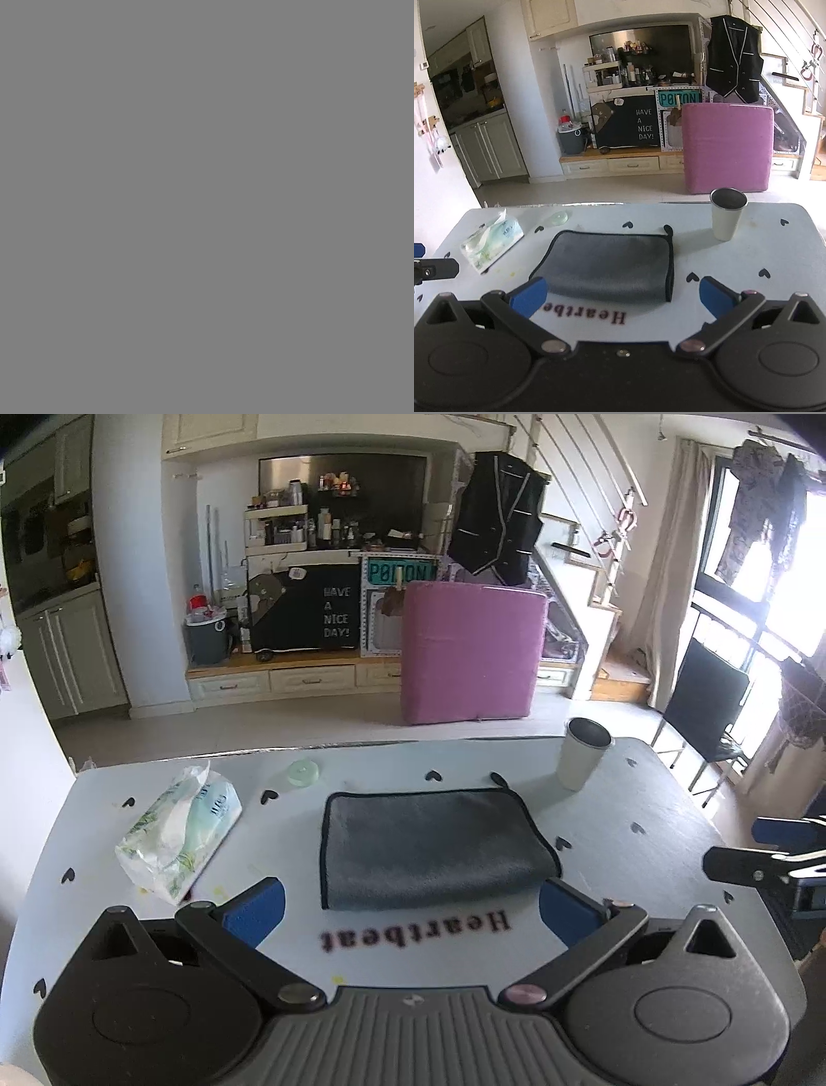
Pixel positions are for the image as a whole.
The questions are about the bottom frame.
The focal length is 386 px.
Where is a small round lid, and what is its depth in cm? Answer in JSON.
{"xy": [304, 771], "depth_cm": 58.6}
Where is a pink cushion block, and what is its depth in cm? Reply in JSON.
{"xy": [473, 651], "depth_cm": 184.6}
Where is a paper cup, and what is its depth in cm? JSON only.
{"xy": [583, 753], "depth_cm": 55.5}
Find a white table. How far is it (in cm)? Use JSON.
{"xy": [645, 807], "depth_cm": 60.0}
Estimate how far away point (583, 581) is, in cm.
185.6
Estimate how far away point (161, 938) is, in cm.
8.3
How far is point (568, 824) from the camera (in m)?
0.557
